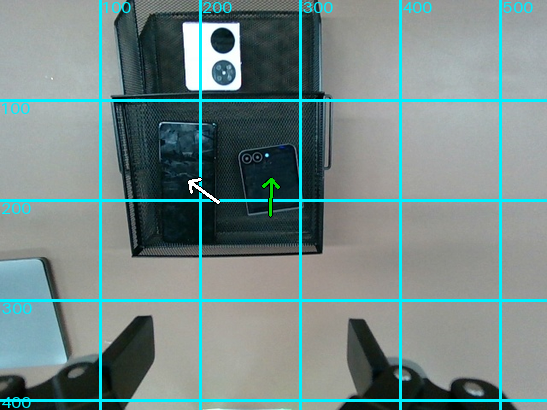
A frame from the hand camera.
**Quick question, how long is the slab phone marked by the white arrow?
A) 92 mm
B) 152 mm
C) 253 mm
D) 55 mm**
B

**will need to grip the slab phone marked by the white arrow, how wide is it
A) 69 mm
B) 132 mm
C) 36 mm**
A

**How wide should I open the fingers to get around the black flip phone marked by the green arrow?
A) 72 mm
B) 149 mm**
A

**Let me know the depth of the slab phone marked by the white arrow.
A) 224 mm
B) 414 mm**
B

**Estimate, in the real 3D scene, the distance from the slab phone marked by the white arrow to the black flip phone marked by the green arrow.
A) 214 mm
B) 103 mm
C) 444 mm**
B

